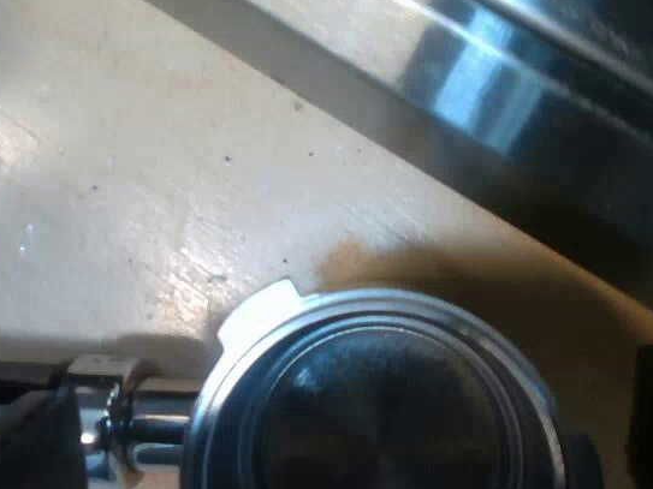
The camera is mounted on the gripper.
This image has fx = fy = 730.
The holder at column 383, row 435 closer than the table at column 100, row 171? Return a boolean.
True
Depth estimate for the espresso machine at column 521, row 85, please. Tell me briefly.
It's 8.7 cm away.
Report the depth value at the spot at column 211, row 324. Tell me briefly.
It's about 15.4 cm away.
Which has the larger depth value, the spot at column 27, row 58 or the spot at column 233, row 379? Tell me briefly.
My answer is the spot at column 27, row 58.
